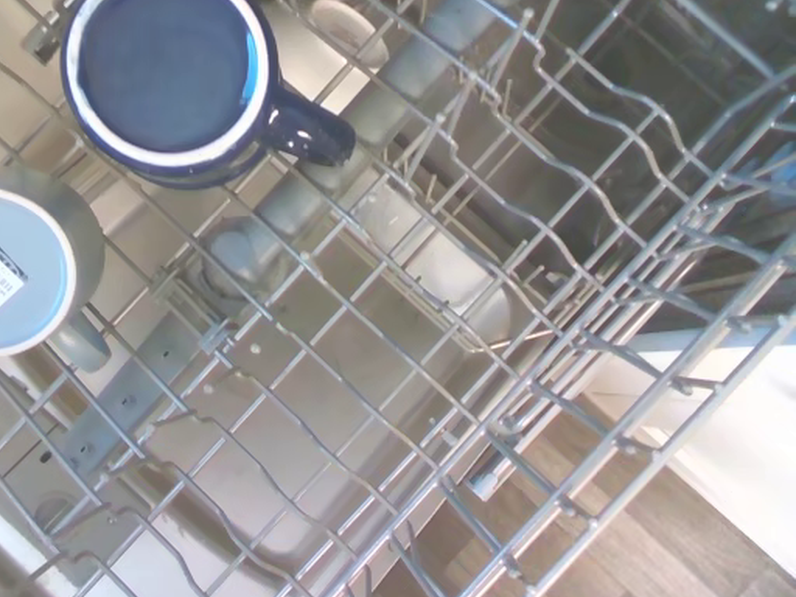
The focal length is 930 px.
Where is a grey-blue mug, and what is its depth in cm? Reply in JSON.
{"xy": [2, 274], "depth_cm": 41.6}
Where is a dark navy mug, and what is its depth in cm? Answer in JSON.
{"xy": [174, 64], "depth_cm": 41.6}
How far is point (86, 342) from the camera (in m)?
0.451
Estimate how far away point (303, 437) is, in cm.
78.7
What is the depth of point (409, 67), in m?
0.495
